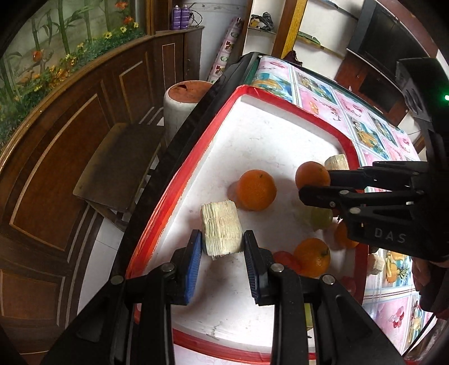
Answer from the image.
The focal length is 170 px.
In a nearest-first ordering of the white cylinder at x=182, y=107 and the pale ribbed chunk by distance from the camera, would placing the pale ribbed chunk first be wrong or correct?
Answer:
correct
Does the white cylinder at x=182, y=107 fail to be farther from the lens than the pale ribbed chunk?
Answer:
no
